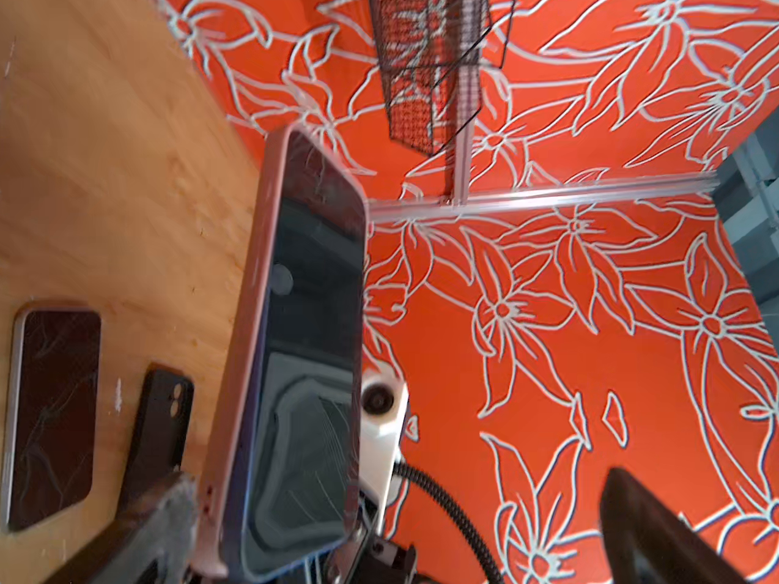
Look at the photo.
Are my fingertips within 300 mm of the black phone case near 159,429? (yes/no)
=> No.
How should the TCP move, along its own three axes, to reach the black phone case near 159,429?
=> 245 mm left / 264 mm down / 253 mm forward.
